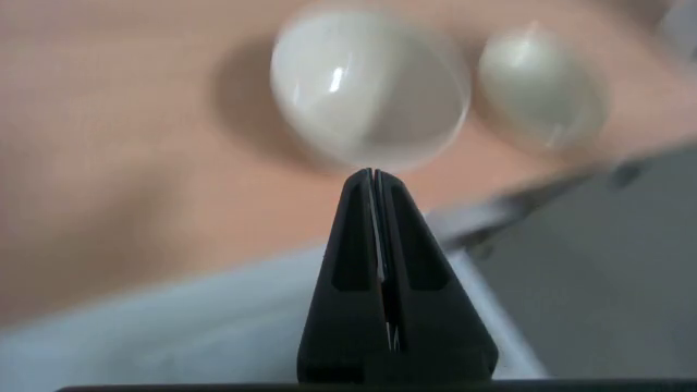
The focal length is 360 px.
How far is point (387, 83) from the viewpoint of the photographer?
0.321 meters

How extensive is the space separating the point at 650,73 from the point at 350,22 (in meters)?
0.428

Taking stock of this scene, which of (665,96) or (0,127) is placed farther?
(665,96)

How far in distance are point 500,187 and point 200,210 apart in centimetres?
27.5

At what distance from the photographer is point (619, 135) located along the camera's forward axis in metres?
0.408

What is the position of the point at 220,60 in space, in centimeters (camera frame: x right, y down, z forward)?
(-11.6, -12.9, 32.3)

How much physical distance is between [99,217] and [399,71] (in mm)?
266

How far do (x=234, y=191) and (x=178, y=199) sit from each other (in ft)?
0.139

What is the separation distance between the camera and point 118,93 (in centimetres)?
29.1

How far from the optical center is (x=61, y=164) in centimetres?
26.2

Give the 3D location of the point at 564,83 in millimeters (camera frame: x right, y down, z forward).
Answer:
(243, -133, 394)

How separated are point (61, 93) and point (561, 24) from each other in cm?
55.5

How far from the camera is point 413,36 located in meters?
0.298

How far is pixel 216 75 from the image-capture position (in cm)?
31.7

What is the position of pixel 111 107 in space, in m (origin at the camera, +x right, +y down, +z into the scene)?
(-0.192, -0.077, 0.285)

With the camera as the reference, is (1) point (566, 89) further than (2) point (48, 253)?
Yes

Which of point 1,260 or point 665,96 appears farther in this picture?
point 665,96

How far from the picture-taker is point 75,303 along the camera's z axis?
237 millimetres

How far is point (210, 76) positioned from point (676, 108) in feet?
1.813

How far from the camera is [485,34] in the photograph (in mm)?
418

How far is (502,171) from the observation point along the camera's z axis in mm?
358
